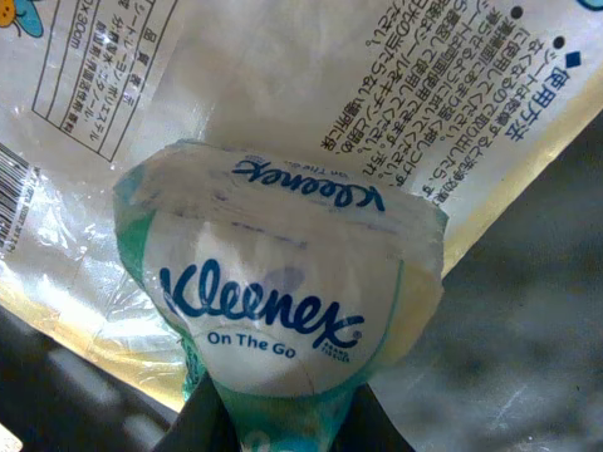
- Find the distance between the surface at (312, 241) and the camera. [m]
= 0.061
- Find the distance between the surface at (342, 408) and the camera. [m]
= 0.066
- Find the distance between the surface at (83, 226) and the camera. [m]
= 0.090
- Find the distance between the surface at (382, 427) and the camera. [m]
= 0.061
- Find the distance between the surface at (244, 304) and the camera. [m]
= 0.061
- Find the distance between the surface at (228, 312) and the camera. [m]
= 0.062
